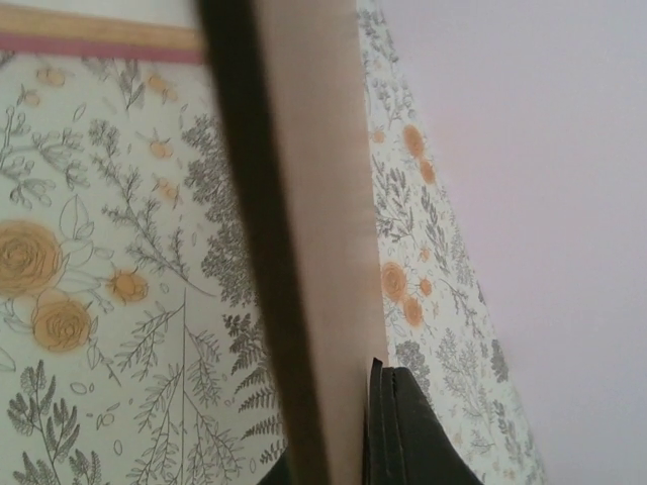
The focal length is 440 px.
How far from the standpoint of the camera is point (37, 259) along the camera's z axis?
0.770ft

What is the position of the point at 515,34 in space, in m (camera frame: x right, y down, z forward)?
(0.196, -0.212, 0.430)

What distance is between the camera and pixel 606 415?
1.608 feet

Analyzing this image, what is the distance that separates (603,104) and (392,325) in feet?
0.958

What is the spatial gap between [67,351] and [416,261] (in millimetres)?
330

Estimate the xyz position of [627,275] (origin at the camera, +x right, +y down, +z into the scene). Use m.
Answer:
(0.315, 0.034, 0.427)

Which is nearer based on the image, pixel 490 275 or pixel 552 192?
pixel 552 192

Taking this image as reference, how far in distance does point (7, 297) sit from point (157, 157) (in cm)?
11.8

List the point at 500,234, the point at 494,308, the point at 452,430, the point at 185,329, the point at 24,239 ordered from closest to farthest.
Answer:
the point at 24,239
the point at 185,329
the point at 452,430
the point at 500,234
the point at 494,308

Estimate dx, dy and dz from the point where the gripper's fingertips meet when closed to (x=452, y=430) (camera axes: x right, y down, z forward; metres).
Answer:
(0.129, 0.165, 0.353)

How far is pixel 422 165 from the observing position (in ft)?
1.679

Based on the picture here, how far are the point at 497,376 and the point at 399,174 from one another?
0.286 meters

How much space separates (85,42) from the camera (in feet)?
0.876

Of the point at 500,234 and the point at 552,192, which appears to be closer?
the point at 552,192

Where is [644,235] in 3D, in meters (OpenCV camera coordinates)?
(0.317, -0.007, 0.406)

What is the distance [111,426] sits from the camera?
241 millimetres

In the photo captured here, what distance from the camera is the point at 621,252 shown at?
42.5cm

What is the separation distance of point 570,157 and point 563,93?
0.064 m

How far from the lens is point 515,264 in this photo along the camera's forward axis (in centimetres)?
50.9

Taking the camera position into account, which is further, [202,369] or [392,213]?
[392,213]

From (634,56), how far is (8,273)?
0.492 metres

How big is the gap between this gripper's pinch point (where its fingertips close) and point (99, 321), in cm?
20.2

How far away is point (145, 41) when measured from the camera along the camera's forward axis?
0.957 ft

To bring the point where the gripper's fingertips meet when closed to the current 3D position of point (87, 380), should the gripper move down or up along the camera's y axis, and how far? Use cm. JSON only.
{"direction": "down", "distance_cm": 3.9}

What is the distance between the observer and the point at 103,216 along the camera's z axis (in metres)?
0.261

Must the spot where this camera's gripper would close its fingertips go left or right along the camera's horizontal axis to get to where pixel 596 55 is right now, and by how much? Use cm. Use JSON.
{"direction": "right", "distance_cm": 24.7}

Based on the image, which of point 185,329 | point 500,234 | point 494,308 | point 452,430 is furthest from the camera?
point 494,308
